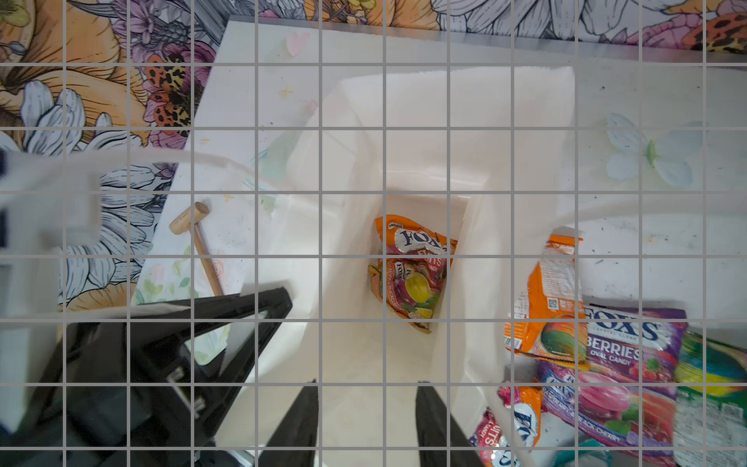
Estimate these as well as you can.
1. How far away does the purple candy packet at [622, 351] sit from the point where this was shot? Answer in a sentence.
The distance between the lens and the purple candy packet at [622, 351] is 29.0 centimetres.
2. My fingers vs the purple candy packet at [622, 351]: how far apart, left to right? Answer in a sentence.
Measured sideways from the fingers, the position of the purple candy packet at [622, 351] is 28.9 centimetres right.
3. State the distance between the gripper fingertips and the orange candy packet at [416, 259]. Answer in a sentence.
The Euclidean distance from the gripper fingertips to the orange candy packet at [416, 259] is 20.2 centimetres.
